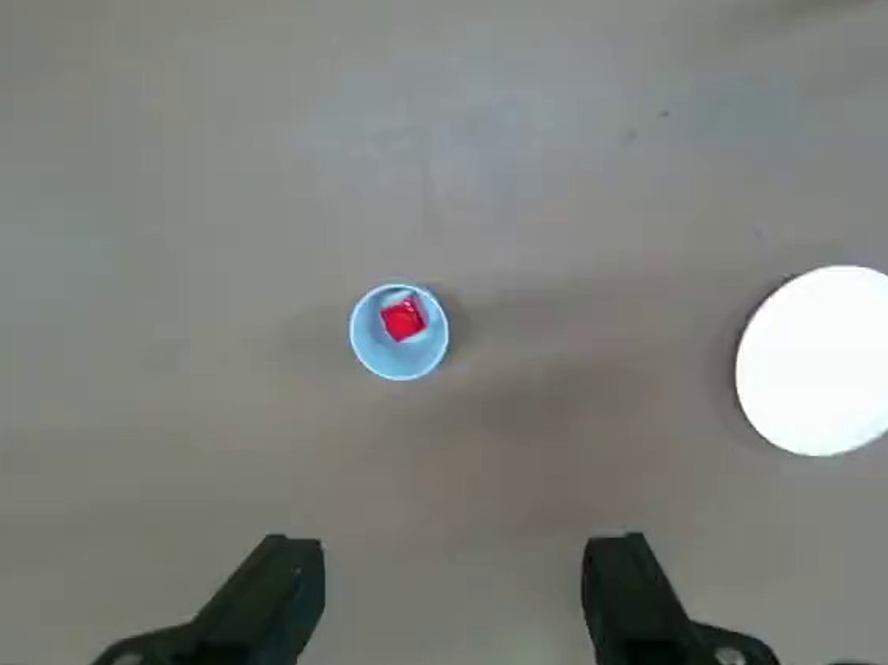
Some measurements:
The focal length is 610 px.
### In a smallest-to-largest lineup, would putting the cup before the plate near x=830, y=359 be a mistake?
no

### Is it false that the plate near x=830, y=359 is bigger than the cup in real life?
no

